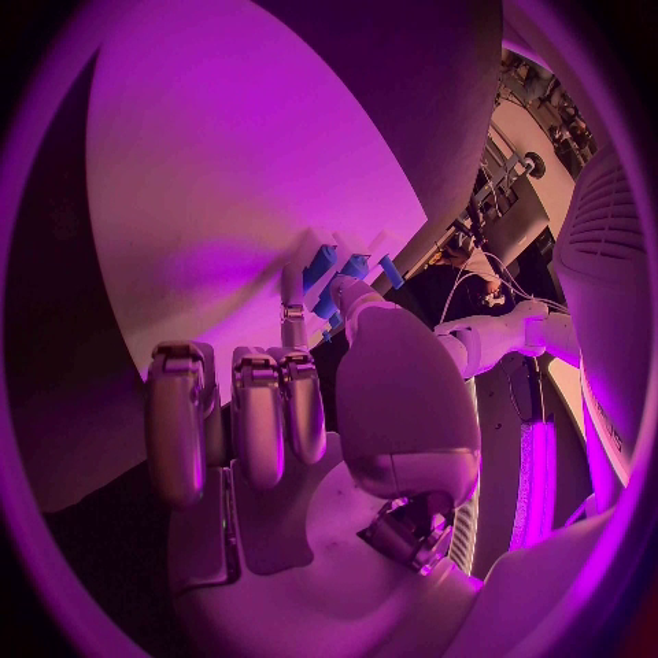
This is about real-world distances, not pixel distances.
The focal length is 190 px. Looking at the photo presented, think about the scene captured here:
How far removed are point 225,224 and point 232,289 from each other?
4.2 centimetres

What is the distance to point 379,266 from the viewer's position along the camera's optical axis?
271 mm

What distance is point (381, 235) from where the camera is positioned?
188mm

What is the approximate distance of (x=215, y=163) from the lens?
0.155 feet

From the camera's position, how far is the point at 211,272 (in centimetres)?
8.3

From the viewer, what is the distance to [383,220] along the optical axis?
16.7 cm

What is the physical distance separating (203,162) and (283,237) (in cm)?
6.0

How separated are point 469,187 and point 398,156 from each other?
37.6cm

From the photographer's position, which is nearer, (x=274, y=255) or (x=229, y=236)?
(x=229, y=236)

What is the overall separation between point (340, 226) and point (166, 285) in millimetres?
117

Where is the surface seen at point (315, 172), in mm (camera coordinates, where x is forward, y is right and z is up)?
(79, -4, 62)

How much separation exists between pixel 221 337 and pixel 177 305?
0.194 ft

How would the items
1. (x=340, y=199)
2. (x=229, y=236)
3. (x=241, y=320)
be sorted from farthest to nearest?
(x=241, y=320)
(x=340, y=199)
(x=229, y=236)

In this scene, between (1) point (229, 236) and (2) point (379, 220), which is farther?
(2) point (379, 220)

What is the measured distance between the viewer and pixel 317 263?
4.54 inches

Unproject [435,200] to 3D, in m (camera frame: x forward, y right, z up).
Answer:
(0.233, 0.175, 0.162)

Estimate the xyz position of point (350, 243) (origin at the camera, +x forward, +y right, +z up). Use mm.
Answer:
(137, 20, 53)

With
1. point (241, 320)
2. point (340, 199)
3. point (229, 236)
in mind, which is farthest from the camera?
point (241, 320)

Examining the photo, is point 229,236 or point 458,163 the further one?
point 458,163

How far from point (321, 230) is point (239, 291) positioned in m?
0.063

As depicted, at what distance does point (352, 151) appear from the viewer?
3.15 inches

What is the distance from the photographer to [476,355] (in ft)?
1.055

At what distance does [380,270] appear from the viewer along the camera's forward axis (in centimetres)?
30.4
